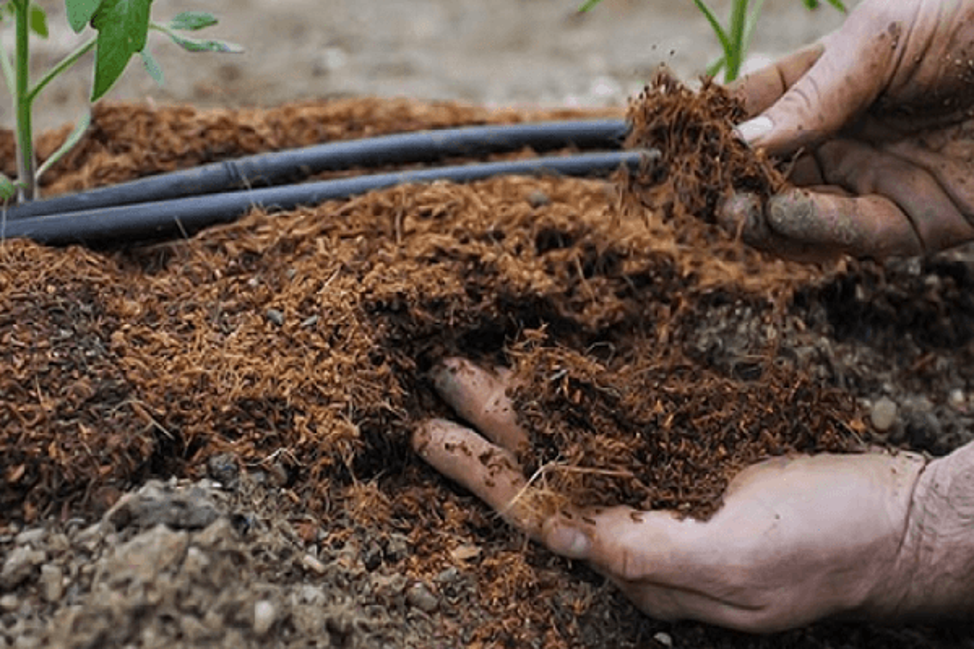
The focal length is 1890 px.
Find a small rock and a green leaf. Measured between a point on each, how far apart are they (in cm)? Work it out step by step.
Small rock: pixel (164, 508), depth: about 87.0 cm
Green leaf: pixel (203, 44), depth: about 102.1 cm
Gap across the image: about 23.6 cm
Depth gap = 102.1 - 87.0 = 15.1 cm
Straight-line distance = sqrt(gap across the image^2 + depth gap^2) = sqrt(23.6^2 + 15.1^2) = 28.0 cm
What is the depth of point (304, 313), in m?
1.01
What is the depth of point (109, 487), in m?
0.90
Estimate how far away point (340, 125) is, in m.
1.26
